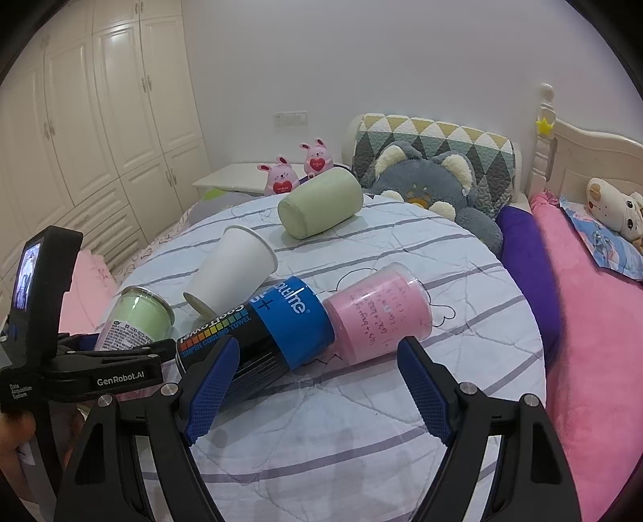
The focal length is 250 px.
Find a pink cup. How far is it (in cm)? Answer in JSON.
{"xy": [385, 307], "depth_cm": 16.5}
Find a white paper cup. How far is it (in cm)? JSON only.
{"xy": [242, 259], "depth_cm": 22.9}
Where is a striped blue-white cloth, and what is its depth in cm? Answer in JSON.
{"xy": [336, 443], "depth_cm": 14.2}
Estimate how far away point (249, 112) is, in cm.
131.5
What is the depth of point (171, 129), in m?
1.414
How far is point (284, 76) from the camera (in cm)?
104.0
